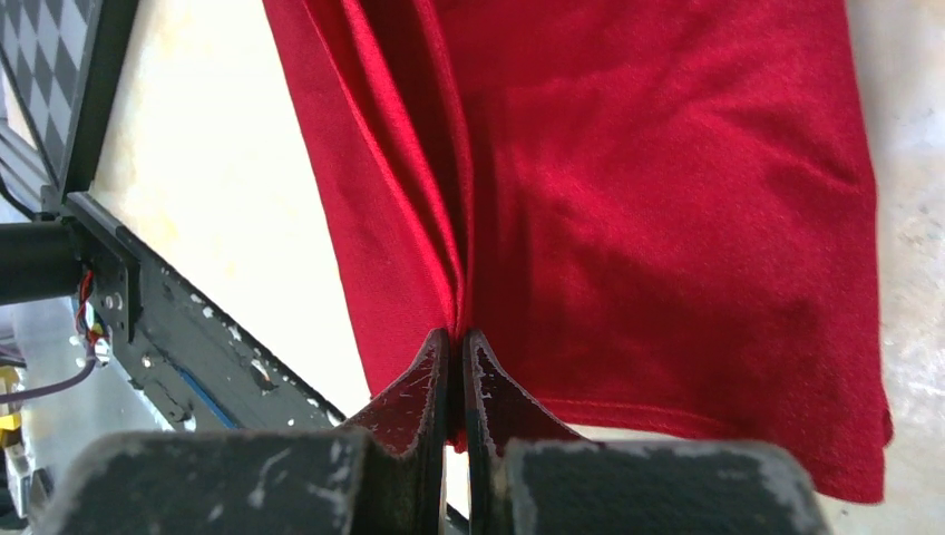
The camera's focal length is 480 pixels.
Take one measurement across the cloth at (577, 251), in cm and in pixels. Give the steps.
Physical size ≈ 16.8 cm
Edges: (335, 251), (875, 251)
Size in the image = 875 − 335 = 540 px
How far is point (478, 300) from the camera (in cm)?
15.3
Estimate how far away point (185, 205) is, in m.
0.296
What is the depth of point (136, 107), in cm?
31.6
